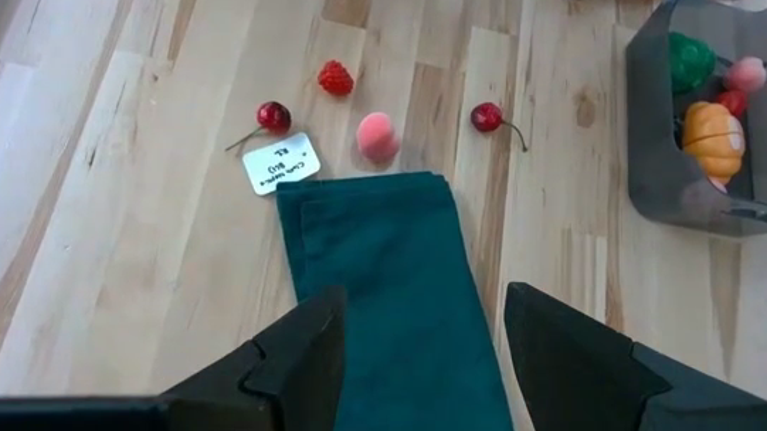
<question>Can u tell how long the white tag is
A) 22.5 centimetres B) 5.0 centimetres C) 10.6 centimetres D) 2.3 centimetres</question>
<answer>B</answer>
